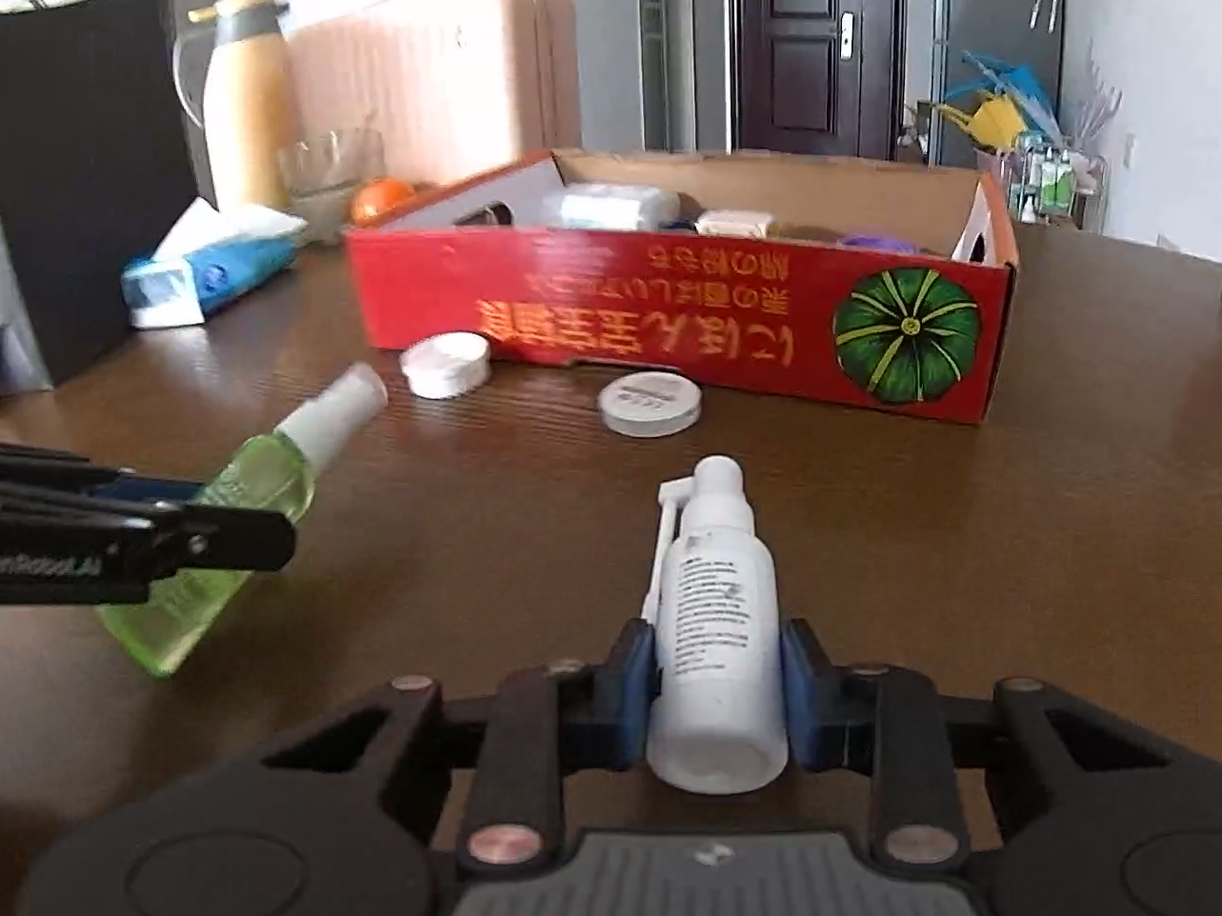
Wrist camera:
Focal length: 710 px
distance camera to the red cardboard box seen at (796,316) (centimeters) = 28
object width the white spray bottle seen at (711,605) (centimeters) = 2
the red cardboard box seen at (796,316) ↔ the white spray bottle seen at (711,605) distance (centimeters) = 17
